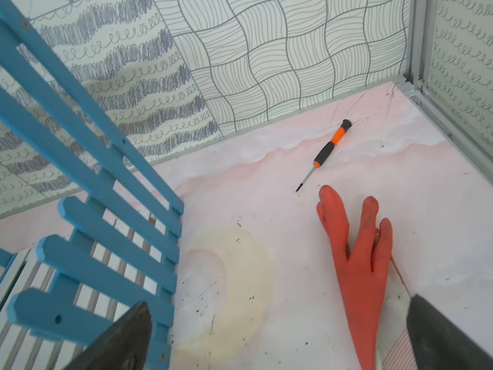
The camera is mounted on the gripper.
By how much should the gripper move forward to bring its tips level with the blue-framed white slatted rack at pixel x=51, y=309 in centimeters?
5 cm
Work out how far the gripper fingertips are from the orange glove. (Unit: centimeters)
19 cm
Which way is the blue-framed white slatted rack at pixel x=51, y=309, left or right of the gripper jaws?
left
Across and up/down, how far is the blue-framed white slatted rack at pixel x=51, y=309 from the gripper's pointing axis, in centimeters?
left: 15 cm / down: 7 cm
